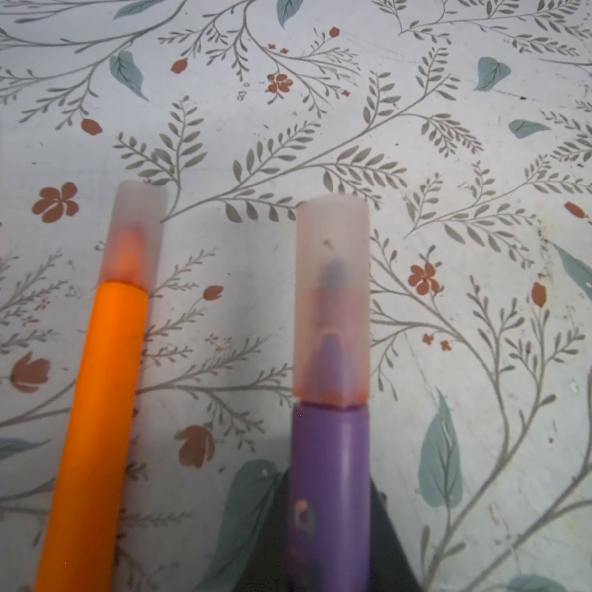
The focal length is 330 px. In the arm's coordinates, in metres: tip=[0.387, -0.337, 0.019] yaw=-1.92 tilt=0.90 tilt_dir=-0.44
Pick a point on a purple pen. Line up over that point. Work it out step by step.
Purple pen: pixel (329, 477)
Spot straight below the gripper: (322, 488)
Gap right in the picture: about -0.004 m
Gap up in the picture: about 0.004 m
Picture right, in the arm's axes = (cos(yaw), sin(yaw)) = (cos(-1.92), sin(-1.92)) = (-0.342, -0.940)
Picture up, in the arm's axes = (-sin(yaw), cos(yaw)) = (0.940, -0.342)
Move = gap right * picture right + gap up * picture up = -0.004 * (-0.342, -0.940) + 0.004 * (0.940, -0.342) = (0.005, 0.002) m
Goal = tip + move = (0.387, -0.337) + (0.005, 0.002) = (0.392, -0.335) m
Distance to move = sqrt(0.005^2 + 0.002^2) = 0.005 m
Lined up before moving (within 0.02 m)? 0.005 < 0.02, so yes
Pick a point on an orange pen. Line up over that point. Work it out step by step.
Orange pen: pixel (95, 410)
Spot straight below the gripper: (322, 488)
Gap right in the picture: about -0.062 m
Gap up in the picture: about 0.018 m
Picture right, in the arm's axes = (cos(yaw), sin(yaw)) = (cos(-1.92), sin(-1.92)) = (-0.342, -0.940)
Picture up, in the arm's axes = (-sin(yaw), cos(yaw)) = (0.940, -0.342)
Move = gap right * picture right + gap up * picture up = -0.062 * (-0.342, -0.940) + 0.018 * (0.940, -0.342) = (0.038, 0.052) m
Goal = tip + move = (0.387, -0.337) + (0.038, 0.052) = (0.425, -0.285) m
Distance to move = sqrt(0.038^2 + 0.052^2) = 0.064 m
Lined up before moving (within 0.02 m)? 0.064 >= 0.02, so no
